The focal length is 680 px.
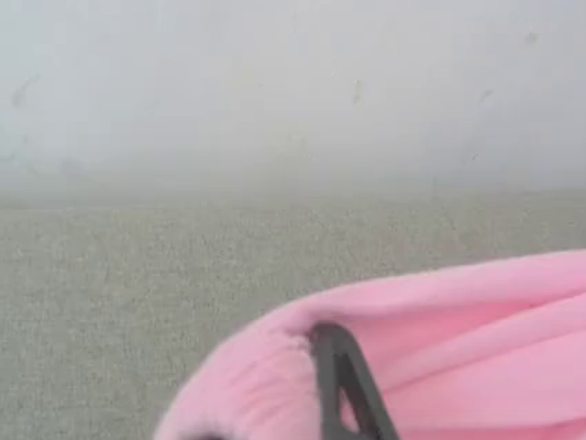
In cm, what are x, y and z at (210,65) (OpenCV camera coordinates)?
(-5.6, -10.2, 46.5)

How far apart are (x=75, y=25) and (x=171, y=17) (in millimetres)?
59

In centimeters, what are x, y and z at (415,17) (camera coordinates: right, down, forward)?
(8.1, -13.5, 45.9)

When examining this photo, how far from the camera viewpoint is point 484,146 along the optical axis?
0.557 m

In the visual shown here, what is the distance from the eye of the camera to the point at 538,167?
0.584 metres

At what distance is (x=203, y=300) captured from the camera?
325 mm

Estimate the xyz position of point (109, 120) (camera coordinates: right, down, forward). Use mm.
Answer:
(-128, -68, 487)

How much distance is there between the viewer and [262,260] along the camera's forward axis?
1.156ft

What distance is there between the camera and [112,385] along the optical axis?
0.928ft

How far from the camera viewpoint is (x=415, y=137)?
0.539 m

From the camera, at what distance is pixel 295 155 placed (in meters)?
0.535

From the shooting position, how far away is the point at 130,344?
30.0 centimetres

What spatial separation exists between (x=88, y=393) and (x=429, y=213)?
0.719 feet

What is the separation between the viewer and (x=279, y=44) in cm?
46.0
